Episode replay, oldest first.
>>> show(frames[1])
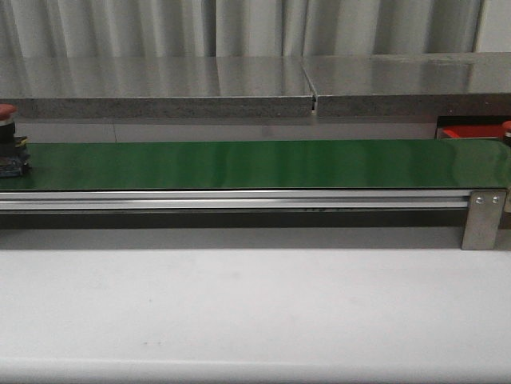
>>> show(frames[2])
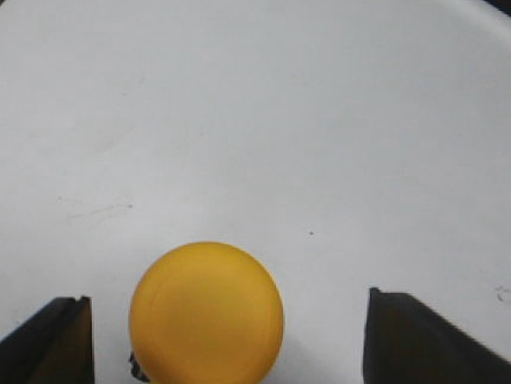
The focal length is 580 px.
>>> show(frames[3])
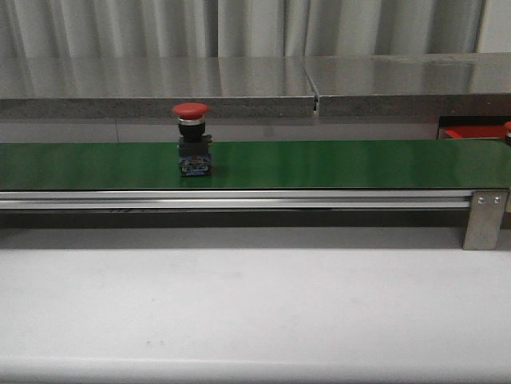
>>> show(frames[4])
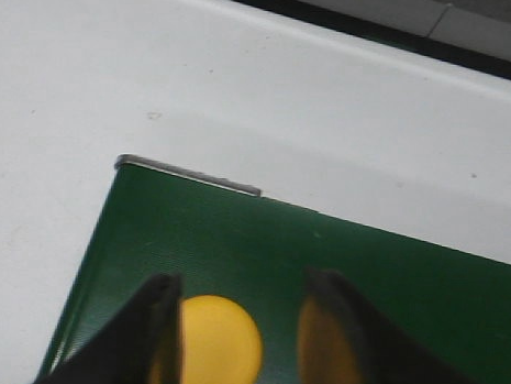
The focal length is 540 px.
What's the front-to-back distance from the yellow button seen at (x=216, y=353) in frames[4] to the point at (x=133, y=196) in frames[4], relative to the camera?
Roughly 84 mm farther from the camera.
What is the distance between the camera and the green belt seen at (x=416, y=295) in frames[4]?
That's 274 mm.
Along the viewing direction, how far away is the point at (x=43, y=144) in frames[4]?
Looks like 348 mm.
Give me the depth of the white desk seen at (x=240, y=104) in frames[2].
The camera is 242 mm from the white desk seen at (x=240, y=104) in frames[2].
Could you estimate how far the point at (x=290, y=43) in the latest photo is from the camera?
About 409 mm from the camera.
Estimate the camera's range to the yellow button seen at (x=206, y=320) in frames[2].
Maybe 142 mm.
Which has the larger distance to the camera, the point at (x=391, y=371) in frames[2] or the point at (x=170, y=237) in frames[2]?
the point at (x=170, y=237) in frames[2]
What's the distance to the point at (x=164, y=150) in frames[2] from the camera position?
231 mm.
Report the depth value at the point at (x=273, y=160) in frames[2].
237 mm or so.
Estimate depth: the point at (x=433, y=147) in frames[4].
Maybe 390 mm.
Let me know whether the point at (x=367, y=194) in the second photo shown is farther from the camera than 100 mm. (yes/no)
yes
